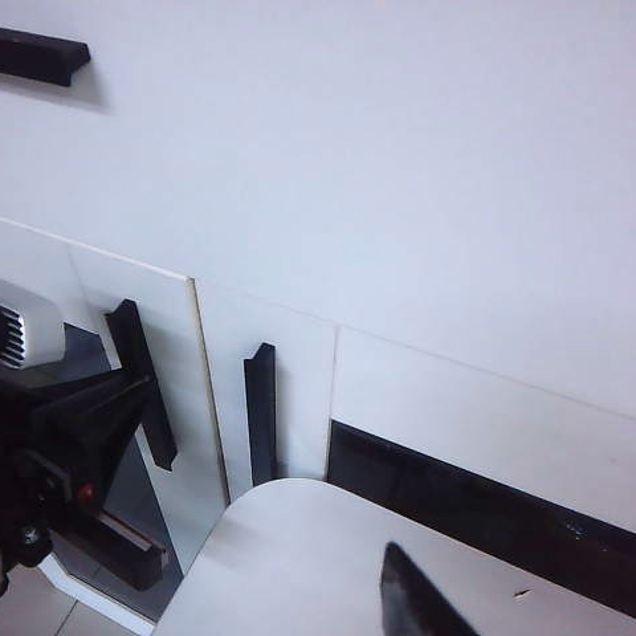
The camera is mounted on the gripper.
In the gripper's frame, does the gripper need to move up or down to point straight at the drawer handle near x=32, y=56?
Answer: up
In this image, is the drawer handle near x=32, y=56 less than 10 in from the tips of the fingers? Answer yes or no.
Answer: yes
